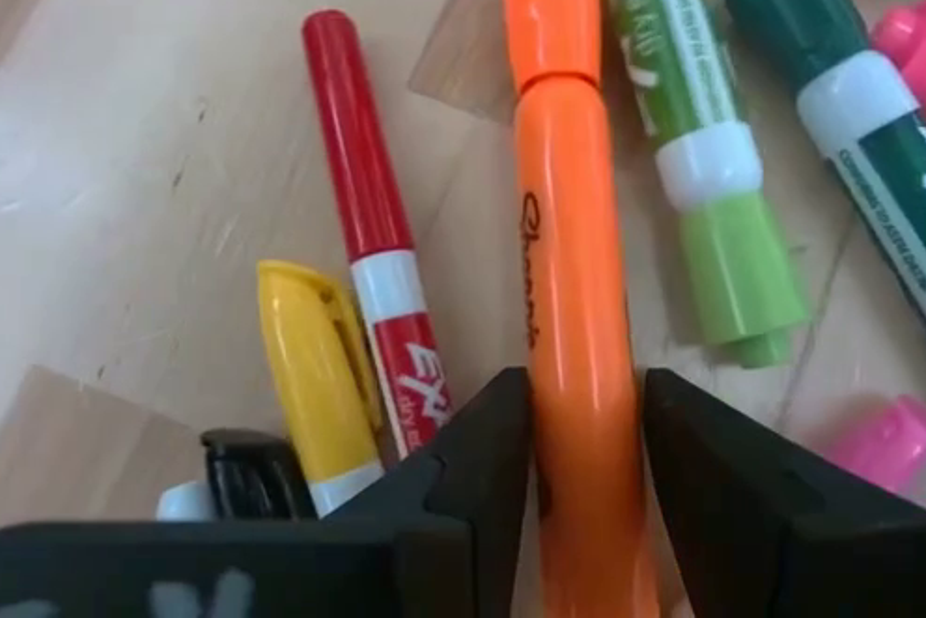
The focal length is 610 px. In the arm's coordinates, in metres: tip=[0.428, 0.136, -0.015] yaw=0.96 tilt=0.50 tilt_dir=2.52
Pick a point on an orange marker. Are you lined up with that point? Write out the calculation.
Orange marker: at (559, 266)
Spot straight below the gripper: (584, 388)
Gap right in the image ≈ -0.005 m
Gap up in the image ≈ 0.018 m
Image right, in the arm's axes = (cos(yaw), sin(yaw)) = (cos(0.96), sin(0.96)) = (0.574, 0.819)
Image up, in the arm's axes = (-sin(yaw), cos(yaw)) = (-0.819, 0.574)
Move = gap right × image right + gap up × image up = -0.005 × (0.574, 0.819) + 0.018 × (-0.819, 0.574) = (-0.018, 0.006) m
Goal = tip + move = (0.428, 0.136) + (-0.018, 0.006) = (0.410, 0.142) m
Distance to move = √((-0.018)² + 0.006²) = 0.019 m
Lined up (within 0.02 m)? 0.019 < 0.02, so yes
